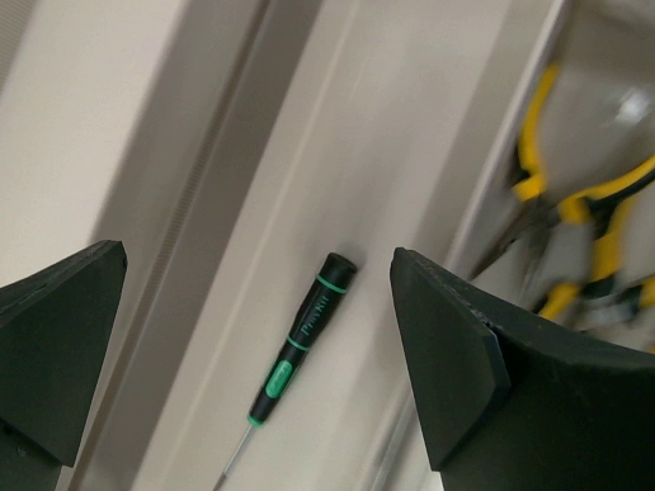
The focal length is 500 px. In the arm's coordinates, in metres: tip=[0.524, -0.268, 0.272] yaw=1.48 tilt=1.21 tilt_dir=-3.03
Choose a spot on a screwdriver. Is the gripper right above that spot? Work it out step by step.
Screwdriver: pixel (331, 283)
Spot straight below the gripper: (370, 291)
Gap right in the picture ≈ -0.016 m
Gap up in the picture ≈ 0.004 m
Picture right, in the arm's axes = (cos(yaw), sin(yaw)) = (cos(1.48), sin(1.48)) = (0.091, 0.996)
Picture up, in the arm's axes = (-sin(yaw), cos(yaw)) = (-0.996, 0.091)
Move = gap right × picture right + gap up × picture up = -0.016 × (0.091, 0.996) + 0.004 × (-0.996, 0.091) = (-0.005, -0.016) m
New position = tip + move = (0.524, -0.268) + (-0.005, -0.016) = (0.519, -0.284) m
Length of the move = √((-0.005)² + (-0.016)²) = 0.017 m
Lined up (within 0.02 m)? 0.017 < 0.02, so yes
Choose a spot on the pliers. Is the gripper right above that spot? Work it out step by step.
Pliers: pixel (602, 204)
Spot straight below the gripper: (370, 291)
Gap right in the picture ≈ 0.112 m
Gap up in the picture ≈ 0.055 m
Picture right, in the arm's axes = (cos(yaw), sin(yaw)) = (cos(1.48), sin(1.48)) = (0.091, 0.996)
Picture up, in the arm's axes = (-sin(yaw), cos(yaw)) = (-0.996, 0.091)
Move = gap right × picture right + gap up × picture up = 0.112 × (0.091, 0.996) + 0.055 × (-0.996, 0.091) = (-0.045, 0.117) m
New position = tip + move = (0.524, -0.268) + (-0.045, 0.117) = (0.479, -0.151) m
Length of the move = √((-0.045)² + 0.117²) = 0.125 m
Lined up (within 0.02 m)? 0.125 ≥ 0.02, so no
